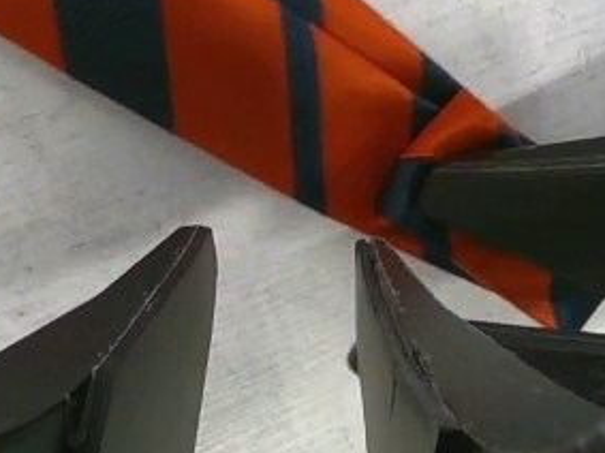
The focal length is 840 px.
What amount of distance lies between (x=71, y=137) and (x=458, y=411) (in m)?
0.115

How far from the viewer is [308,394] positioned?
0.220 metres

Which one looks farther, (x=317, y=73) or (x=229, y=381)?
(x=229, y=381)

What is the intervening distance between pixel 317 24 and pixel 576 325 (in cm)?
11.6

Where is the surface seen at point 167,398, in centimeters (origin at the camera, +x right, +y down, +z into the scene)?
(-1.7, 2.2, 11.1)

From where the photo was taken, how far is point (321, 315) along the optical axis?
0.692 ft

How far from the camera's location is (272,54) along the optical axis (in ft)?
0.547

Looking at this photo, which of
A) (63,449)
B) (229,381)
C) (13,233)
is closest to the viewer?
(63,449)

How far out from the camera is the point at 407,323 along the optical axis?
101mm

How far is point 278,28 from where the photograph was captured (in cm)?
16.5

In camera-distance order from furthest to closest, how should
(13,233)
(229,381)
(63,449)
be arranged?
(229,381) > (13,233) > (63,449)

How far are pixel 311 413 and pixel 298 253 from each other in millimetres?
48

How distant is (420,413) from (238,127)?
0.353 feet

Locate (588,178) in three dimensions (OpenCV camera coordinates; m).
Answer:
(0.057, -0.010, 0.167)

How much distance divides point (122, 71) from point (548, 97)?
110mm

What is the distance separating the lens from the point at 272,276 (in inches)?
7.88

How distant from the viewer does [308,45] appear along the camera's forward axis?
0.557 feet

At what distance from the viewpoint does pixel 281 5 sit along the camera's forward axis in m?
0.166

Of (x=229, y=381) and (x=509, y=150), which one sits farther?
(x=229, y=381)

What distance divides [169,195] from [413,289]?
81 millimetres

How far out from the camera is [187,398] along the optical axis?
128mm

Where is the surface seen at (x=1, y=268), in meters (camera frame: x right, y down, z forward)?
(-0.061, 0.008, 0.172)
